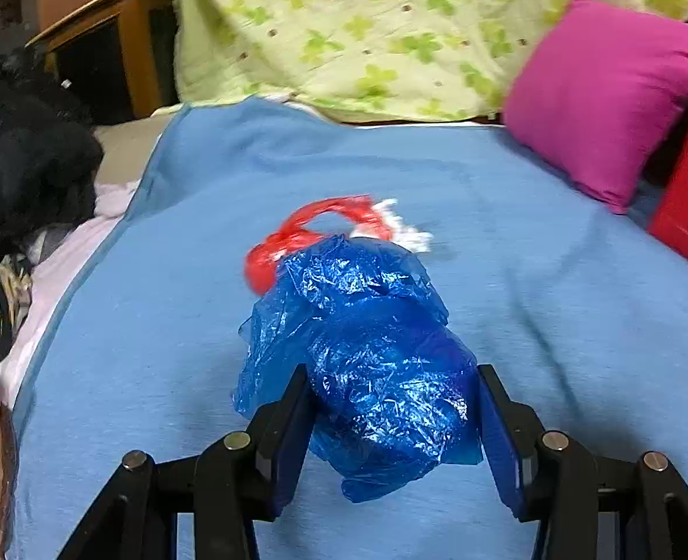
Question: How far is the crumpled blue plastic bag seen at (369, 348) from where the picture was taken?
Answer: 10.3 cm.

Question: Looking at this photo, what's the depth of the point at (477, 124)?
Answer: 71.1 cm.

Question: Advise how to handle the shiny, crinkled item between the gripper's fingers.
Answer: Hold it with gentle, steady pressure so the thin plastic doesn't tear or slip.

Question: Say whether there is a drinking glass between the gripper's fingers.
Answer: No, there isn't.

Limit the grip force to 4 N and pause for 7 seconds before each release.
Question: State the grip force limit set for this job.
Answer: The grip force limit is 4 N.

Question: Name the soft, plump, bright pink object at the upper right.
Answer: It is a magenta cushion.

